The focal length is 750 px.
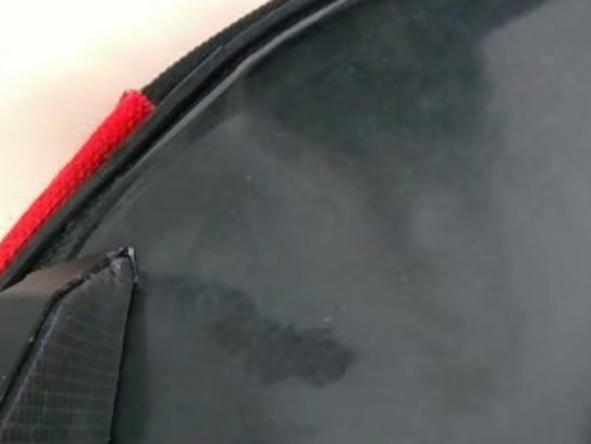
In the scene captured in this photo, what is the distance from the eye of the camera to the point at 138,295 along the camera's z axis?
101 mm

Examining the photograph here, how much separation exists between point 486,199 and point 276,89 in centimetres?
3.5

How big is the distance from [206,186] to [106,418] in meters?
0.04

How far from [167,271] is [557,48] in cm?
6.9

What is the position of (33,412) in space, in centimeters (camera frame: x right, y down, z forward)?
(-2.4, 1.7, 6.9)

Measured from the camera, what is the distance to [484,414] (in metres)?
0.10

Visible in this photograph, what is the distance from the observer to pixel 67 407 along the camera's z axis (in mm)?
76

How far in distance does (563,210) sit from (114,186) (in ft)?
0.21

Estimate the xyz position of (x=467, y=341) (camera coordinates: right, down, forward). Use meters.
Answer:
(0.023, 0.016, 0.100)

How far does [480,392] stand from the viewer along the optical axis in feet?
0.32

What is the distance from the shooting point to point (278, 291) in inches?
4.01

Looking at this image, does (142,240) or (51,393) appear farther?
(142,240)

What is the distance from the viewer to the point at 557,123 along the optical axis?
0.11 metres

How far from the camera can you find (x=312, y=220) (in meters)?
0.11

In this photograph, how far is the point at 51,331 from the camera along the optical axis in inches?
2.91

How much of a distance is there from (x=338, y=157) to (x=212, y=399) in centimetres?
3.8

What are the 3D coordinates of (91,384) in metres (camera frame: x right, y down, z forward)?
(-0.022, 0.018, 0.083)

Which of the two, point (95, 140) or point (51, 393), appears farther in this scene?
point (95, 140)

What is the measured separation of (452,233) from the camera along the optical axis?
0.11m

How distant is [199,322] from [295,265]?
0.050 ft

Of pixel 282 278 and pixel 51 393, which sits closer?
pixel 51 393
